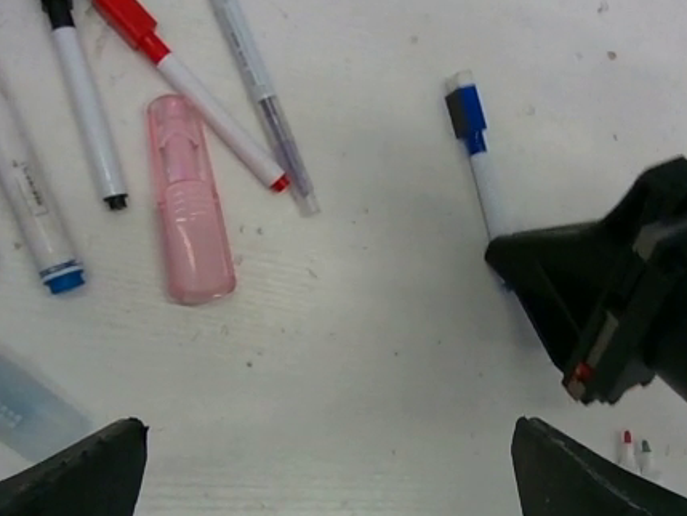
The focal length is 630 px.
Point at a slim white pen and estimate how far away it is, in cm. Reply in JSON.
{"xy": [18, 169], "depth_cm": 22.7}
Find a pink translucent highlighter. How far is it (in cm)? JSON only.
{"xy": [196, 247], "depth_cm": 25.0}
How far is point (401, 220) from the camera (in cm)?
30.3
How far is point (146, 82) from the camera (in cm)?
25.8
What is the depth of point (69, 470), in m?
0.106
